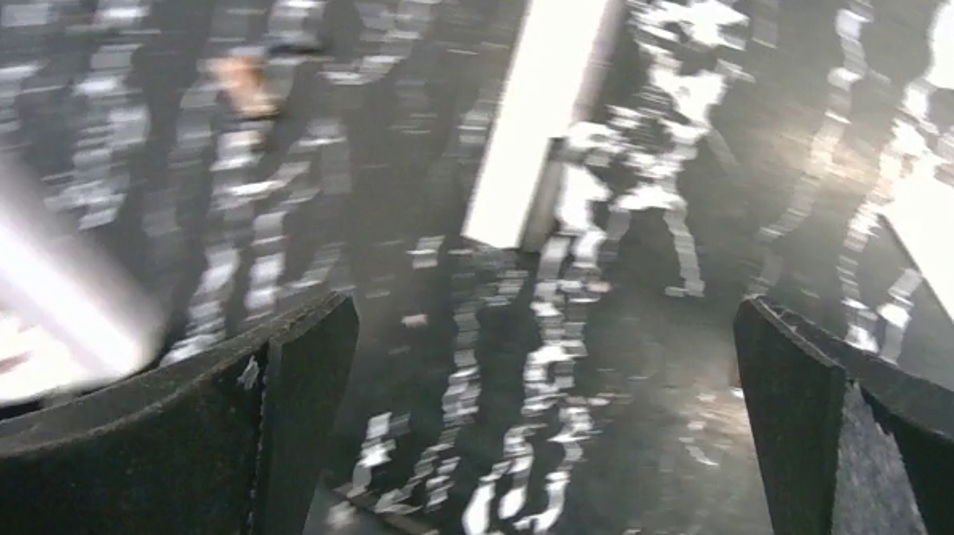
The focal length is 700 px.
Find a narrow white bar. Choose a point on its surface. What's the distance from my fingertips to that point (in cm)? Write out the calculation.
Where the fingertips would meet: pixel (541, 309), depth ≈ 14.9 cm
Narrow white bar: pixel (569, 24), depth ≈ 29.8 cm
Forward = object depth − fingertip depth = 29.8 − 14.9 = 14.9 cm
Right of the fingertips ≈ 0.4 cm
Down from the fingertips ≈ -10.5 cm
Distance = √(forward² + right² + down²) = √(14.9² + 0.4² + (-10.5)²) = 18.2 cm
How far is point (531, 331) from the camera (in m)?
0.327
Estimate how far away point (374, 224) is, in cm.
36.0
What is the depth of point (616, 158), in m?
0.317
